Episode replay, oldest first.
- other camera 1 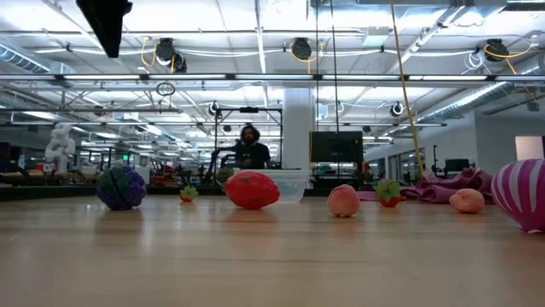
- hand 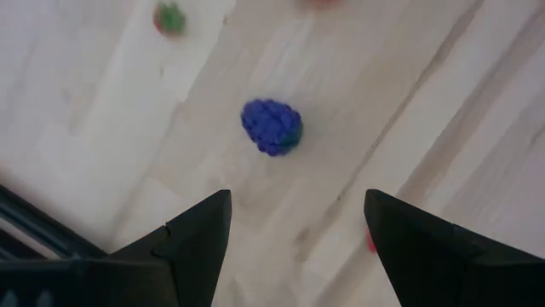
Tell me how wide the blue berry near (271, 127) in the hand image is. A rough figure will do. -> Approx. 60 millimetres
